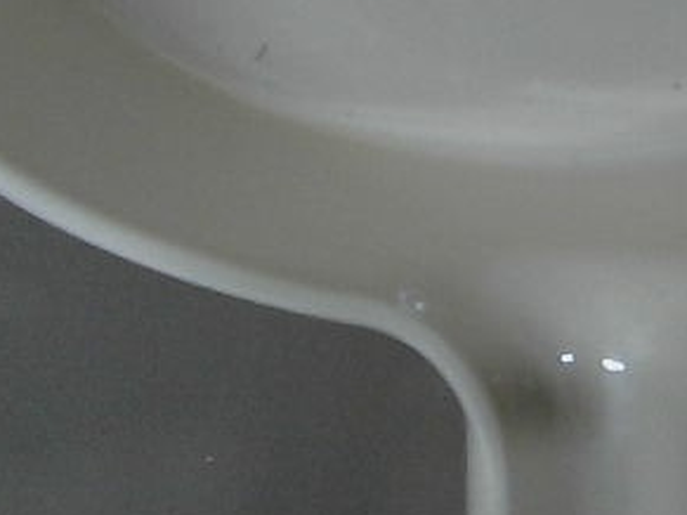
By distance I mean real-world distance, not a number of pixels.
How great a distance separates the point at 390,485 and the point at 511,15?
0.337 feet

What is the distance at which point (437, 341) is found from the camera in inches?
5.77

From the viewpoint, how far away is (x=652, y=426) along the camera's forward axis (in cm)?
14.3

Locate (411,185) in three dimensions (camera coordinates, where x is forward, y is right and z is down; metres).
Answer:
(0.176, 0.011, -0.011)

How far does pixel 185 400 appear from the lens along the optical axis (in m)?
0.229

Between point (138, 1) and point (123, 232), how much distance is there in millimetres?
59

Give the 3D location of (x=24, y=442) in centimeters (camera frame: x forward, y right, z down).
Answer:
(23.4, -6.3, 3.6)

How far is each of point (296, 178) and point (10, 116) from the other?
42 mm

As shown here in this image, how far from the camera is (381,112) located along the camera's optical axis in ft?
0.610

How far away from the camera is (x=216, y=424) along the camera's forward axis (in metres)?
0.230

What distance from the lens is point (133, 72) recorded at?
0.596 feet

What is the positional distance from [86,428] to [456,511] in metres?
0.077

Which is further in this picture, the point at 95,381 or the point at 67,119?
the point at 95,381

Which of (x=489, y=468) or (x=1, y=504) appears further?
(x=1, y=504)

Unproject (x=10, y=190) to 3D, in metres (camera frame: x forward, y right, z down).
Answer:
(0.144, -0.041, -0.009)

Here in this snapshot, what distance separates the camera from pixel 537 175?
7.01 inches

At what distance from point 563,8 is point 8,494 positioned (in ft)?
0.487

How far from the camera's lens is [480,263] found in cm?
16.1

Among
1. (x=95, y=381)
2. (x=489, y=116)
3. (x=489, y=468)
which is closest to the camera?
(x=489, y=468)

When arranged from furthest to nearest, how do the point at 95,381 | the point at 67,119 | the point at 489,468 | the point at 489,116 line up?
the point at 95,381 → the point at 489,116 → the point at 67,119 → the point at 489,468

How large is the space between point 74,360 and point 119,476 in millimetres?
27

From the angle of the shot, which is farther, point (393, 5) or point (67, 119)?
point (393, 5)

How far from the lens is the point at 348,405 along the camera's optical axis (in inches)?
8.95
